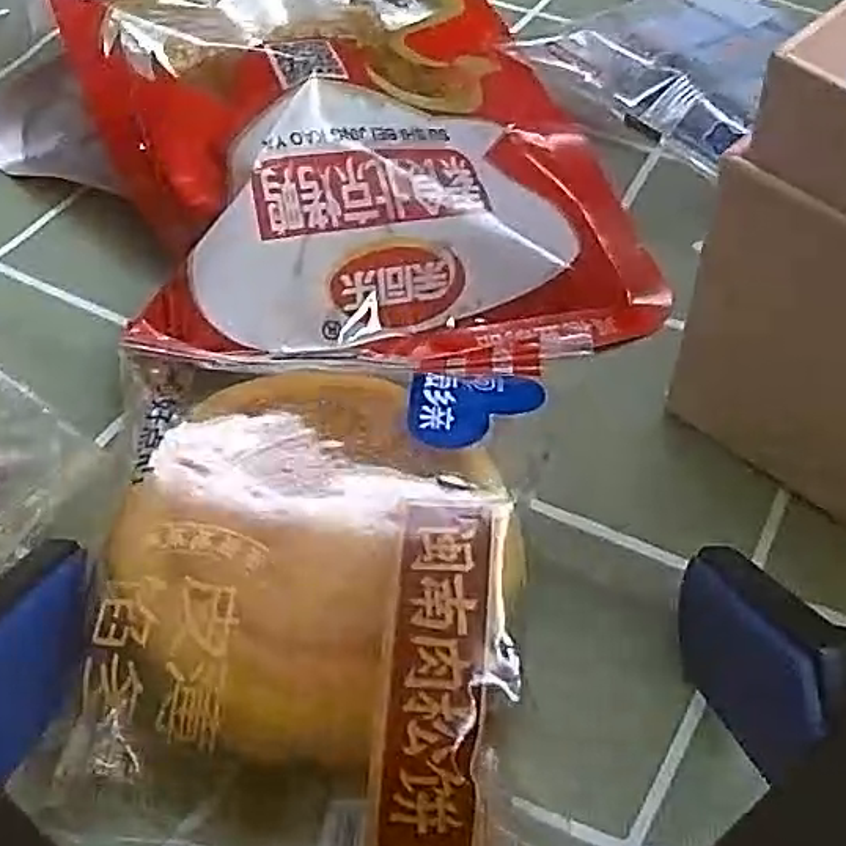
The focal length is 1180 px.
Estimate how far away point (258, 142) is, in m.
0.208
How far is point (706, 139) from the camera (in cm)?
22.7
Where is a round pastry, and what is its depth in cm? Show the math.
Pixel: (260, 537)
Opposite edges: (151, 713), (426, 445)
Apparent span = √((426 − 151)² + (713 − 445)²) = 384 px
Physical span ≈ 4.4 cm
Depth = focal length × physical span ÷ apparent span = 1180 × 4.4 ÷ 384 = 13.5 cm
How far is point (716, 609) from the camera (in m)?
0.114
